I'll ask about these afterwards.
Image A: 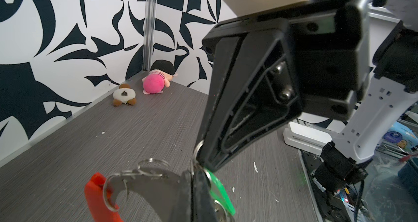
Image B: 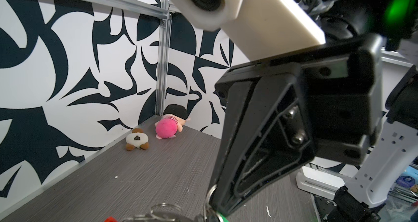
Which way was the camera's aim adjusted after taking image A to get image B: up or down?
up
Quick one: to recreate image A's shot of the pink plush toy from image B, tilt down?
yes
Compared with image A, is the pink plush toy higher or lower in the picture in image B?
lower
